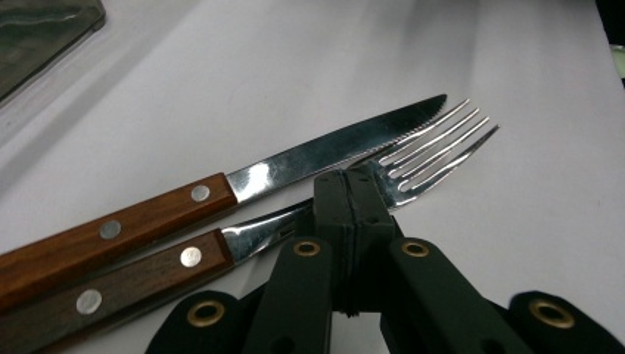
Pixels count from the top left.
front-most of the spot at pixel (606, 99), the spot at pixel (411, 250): the spot at pixel (411, 250)
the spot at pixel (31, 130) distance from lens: 12.1 cm
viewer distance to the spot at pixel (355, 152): 10.9 cm
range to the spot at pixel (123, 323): 9.0 cm
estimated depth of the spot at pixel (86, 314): 8.2 cm
